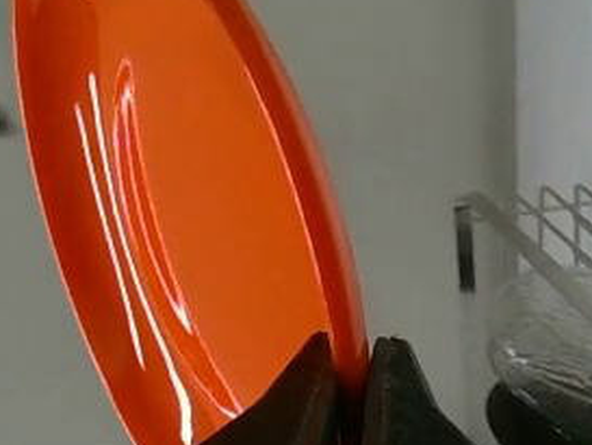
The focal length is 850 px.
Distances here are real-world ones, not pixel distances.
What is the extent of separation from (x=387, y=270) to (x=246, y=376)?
0.59 meters

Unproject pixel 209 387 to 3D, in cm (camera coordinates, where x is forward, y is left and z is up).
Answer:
(21.6, 2.1, -4.1)

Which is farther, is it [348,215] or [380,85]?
[348,215]

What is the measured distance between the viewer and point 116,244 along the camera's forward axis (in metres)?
0.24

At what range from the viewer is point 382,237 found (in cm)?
76.5

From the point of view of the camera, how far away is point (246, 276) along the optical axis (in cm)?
18.2

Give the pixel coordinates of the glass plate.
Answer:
(582,363)

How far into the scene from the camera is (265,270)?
0.17m

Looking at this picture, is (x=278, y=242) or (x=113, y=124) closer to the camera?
(x=278, y=242)

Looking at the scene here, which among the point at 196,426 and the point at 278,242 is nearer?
the point at 278,242

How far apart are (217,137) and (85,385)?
618 millimetres

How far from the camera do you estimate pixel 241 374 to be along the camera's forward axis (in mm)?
198

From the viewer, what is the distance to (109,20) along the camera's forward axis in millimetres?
203

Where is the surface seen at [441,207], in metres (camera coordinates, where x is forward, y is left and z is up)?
(0.766, -0.133, 0.014)

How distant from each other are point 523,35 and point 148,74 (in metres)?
0.53

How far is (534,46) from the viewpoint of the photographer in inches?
25.72

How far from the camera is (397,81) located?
69.6 centimetres

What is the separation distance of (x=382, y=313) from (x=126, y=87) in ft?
2.03
